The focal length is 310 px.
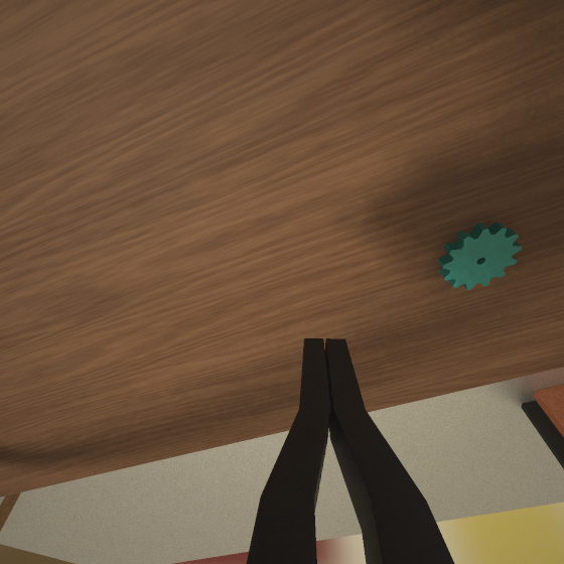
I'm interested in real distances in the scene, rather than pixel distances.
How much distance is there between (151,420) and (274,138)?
0.315m

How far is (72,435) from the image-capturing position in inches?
13.81

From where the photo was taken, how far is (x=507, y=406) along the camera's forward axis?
6.576 ft

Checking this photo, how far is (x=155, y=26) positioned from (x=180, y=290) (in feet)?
0.496

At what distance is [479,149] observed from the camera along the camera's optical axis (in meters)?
0.176

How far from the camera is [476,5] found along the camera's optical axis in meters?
0.138

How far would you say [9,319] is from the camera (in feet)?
0.786

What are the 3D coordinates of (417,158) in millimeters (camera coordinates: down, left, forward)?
(-70, -77, 178)

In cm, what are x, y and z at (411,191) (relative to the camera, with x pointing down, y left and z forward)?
(-5.5, -7.9, 19.0)

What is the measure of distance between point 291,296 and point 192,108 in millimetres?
137

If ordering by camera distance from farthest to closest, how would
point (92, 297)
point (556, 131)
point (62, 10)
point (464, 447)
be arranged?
point (464, 447) > point (92, 297) > point (556, 131) > point (62, 10)

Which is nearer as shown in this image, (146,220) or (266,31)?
(266,31)

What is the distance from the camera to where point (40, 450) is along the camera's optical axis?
36.9 centimetres

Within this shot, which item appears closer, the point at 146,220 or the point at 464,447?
the point at 146,220

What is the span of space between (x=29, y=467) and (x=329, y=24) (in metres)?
0.550

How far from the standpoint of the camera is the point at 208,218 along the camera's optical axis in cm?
19.5

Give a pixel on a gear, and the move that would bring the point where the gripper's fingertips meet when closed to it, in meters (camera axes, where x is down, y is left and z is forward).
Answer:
(479, 255), offset (-0.045, -0.118, 0.096)

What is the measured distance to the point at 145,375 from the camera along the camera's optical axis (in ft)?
0.949
